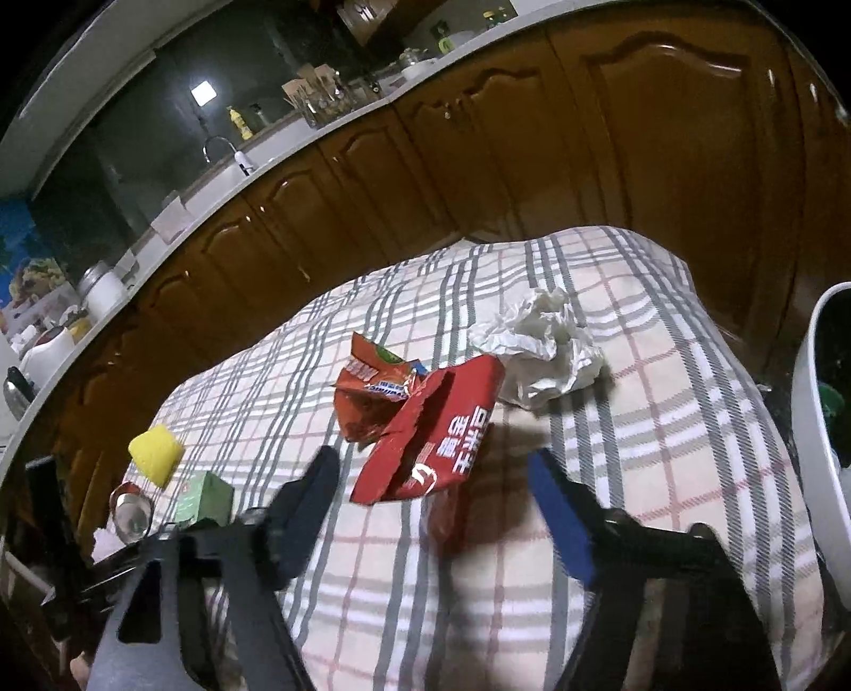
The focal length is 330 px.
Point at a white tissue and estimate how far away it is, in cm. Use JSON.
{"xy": [551, 356], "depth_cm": 14.6}
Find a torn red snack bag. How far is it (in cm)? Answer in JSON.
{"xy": [426, 449], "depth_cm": 11.5}
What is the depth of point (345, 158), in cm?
111.3
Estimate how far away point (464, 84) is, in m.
0.653
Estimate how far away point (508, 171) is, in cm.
82.2
